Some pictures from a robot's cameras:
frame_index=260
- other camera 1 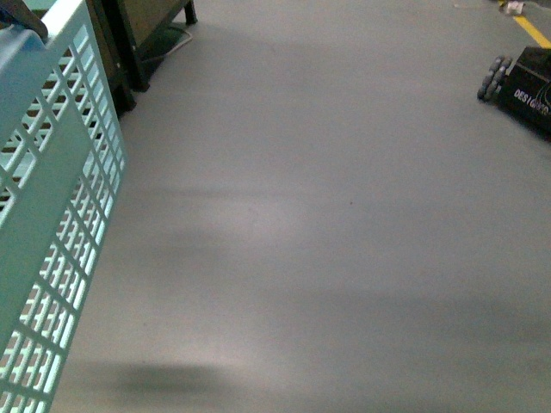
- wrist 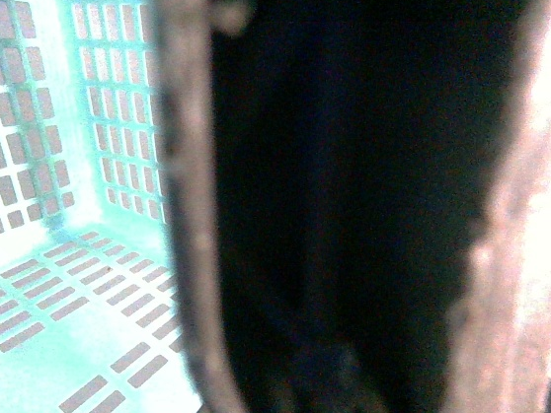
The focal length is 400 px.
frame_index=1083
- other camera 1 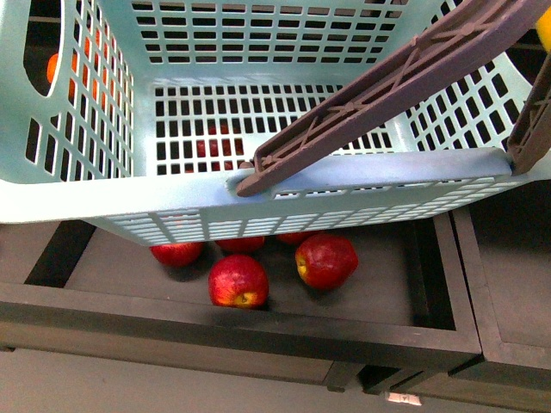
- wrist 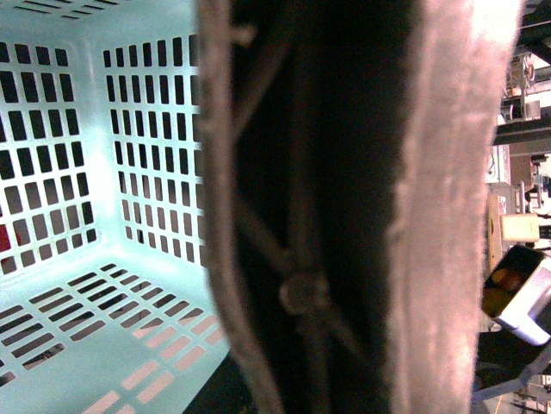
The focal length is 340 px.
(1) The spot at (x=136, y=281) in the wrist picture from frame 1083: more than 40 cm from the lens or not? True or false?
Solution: false
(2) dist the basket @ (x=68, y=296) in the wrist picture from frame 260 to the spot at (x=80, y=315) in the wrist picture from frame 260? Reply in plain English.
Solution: I get 2.2 cm.
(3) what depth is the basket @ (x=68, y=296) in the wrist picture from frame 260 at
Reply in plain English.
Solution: Close to 26.0 cm.
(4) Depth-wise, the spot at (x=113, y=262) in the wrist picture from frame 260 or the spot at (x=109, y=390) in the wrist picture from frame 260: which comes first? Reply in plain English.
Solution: The spot at (x=109, y=390) in the wrist picture from frame 260 is nearer.
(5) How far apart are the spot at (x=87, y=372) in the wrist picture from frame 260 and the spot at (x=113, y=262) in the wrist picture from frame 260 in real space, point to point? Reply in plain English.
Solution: My estimate is 9.3 cm.
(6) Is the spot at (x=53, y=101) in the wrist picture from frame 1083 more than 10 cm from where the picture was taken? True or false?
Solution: true
